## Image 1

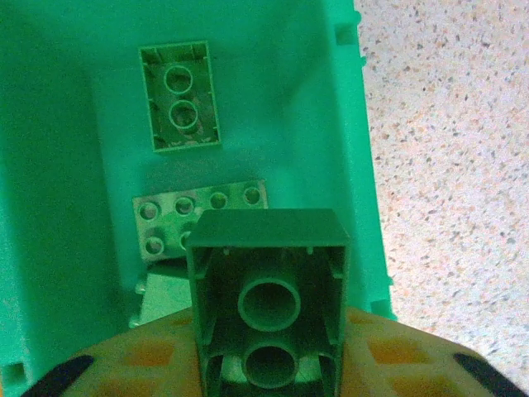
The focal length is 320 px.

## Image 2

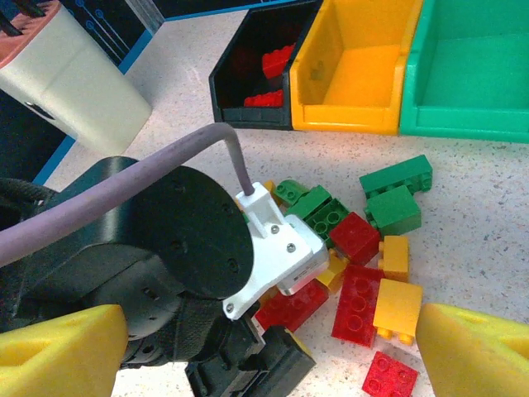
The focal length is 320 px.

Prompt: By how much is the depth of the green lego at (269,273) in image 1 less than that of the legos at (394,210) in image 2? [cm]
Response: 21.9

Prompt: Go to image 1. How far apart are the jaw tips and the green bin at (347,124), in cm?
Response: 6.5

